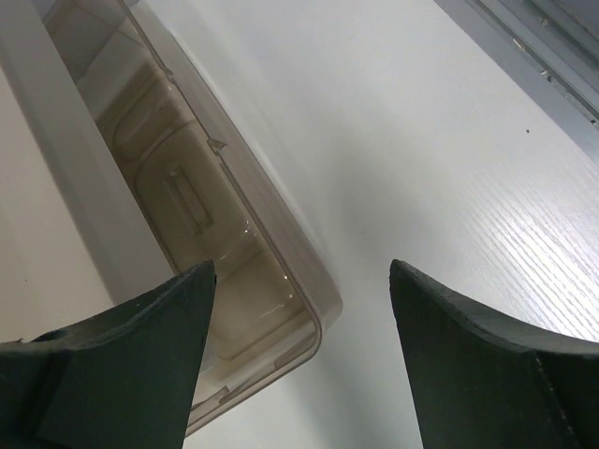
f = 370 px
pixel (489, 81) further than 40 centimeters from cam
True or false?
False
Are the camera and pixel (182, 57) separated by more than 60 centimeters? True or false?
False
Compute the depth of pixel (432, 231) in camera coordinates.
Approx. 31.9 centimeters
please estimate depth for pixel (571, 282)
Approx. 27.7 centimeters
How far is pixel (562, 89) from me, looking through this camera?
Approx. 30.2 centimeters
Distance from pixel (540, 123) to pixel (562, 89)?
Approx. 4.5 centimeters
